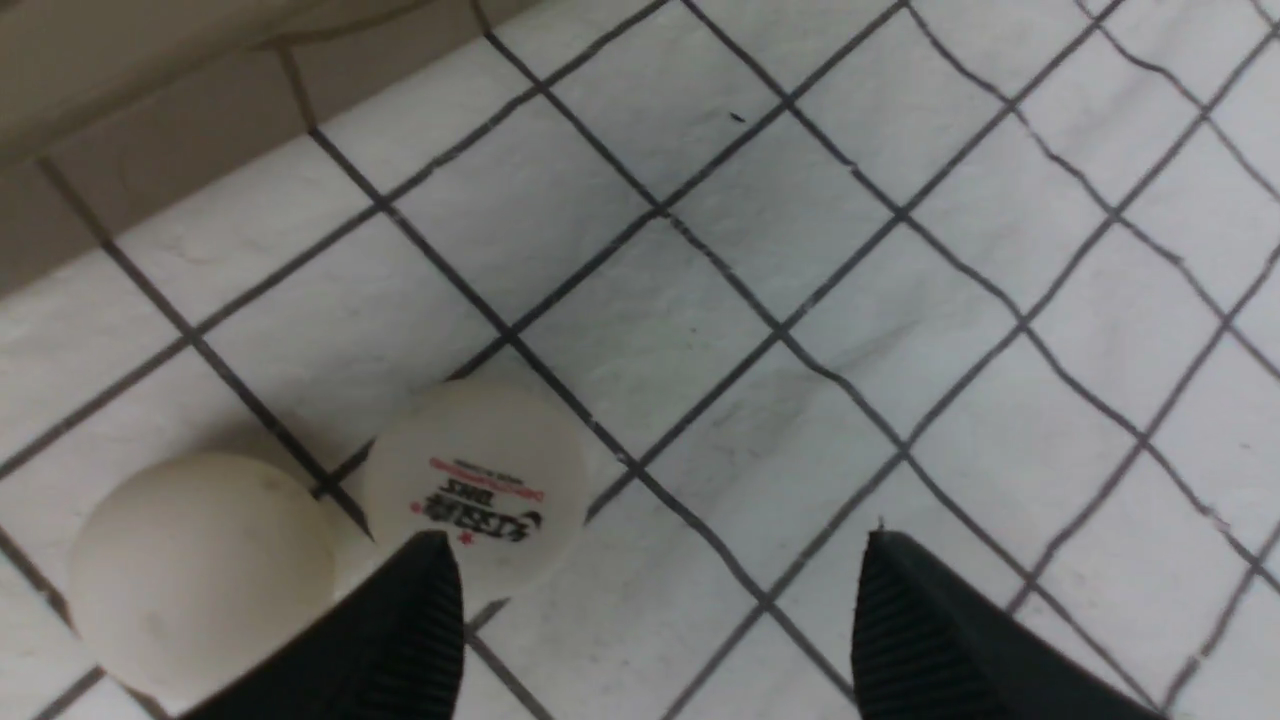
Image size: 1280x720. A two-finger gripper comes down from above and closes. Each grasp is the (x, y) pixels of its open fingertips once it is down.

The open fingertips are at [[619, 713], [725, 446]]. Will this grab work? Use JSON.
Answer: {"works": false, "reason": "misses"}

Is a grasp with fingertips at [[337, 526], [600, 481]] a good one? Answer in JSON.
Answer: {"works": true}

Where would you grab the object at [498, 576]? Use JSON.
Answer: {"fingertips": [[318, 460], [625, 525]]}

